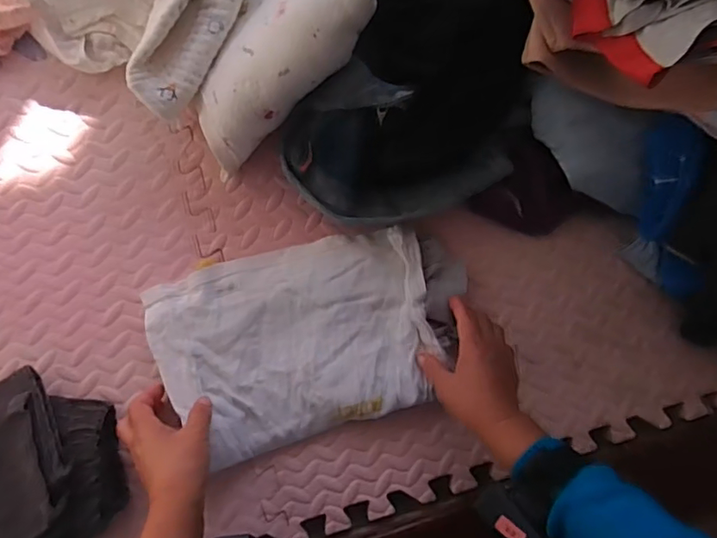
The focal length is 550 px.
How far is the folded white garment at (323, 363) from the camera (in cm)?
58.2
